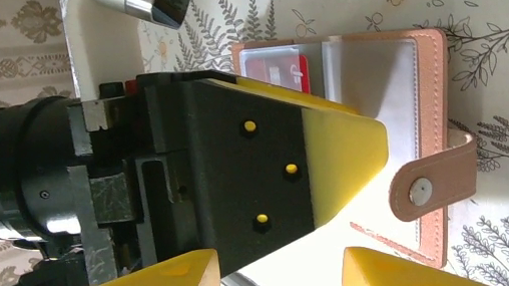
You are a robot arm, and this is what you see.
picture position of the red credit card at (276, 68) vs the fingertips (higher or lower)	higher
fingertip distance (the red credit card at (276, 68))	15.2 centimeters
